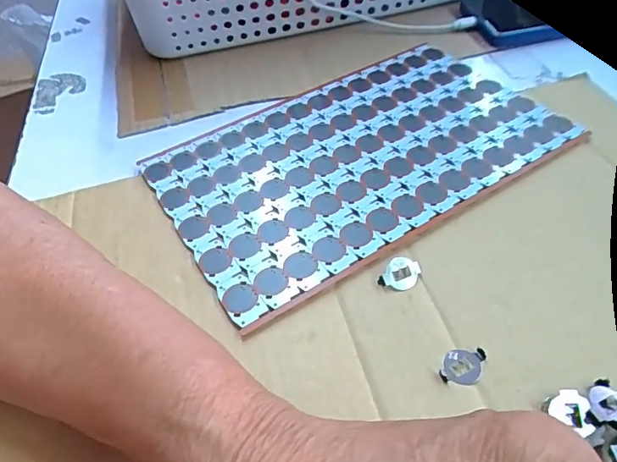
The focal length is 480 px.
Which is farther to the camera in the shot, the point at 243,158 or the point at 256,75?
the point at 256,75

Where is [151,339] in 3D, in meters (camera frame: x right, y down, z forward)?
(-0.051, 0.035, 0.154)

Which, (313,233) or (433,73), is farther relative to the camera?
(433,73)

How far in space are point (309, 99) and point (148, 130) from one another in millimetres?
121

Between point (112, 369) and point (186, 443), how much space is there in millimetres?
38

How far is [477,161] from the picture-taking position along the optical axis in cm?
29.8

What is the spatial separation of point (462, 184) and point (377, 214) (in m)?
0.056

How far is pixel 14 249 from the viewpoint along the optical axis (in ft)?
0.616

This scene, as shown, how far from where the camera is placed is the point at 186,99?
14.74 inches

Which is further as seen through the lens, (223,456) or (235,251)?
(235,251)

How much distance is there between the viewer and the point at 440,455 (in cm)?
11.2

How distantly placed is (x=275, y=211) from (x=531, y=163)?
0.526 ft

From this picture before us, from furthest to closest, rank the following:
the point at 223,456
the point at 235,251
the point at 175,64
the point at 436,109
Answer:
1. the point at 175,64
2. the point at 436,109
3. the point at 235,251
4. the point at 223,456

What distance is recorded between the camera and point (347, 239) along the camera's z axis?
262 millimetres

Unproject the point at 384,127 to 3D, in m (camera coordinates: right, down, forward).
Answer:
(0.052, -0.071, 0.328)

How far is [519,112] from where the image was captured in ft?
1.079

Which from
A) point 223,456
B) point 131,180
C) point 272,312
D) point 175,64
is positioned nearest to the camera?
point 223,456

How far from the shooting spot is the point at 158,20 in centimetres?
37.9

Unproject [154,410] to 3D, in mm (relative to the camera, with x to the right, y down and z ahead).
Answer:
(-44, 52, 138)

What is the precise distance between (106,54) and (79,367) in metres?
0.349

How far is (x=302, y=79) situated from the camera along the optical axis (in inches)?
17.21

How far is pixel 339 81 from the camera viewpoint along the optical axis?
365 millimetres

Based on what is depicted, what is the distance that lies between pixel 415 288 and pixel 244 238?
0.098 metres
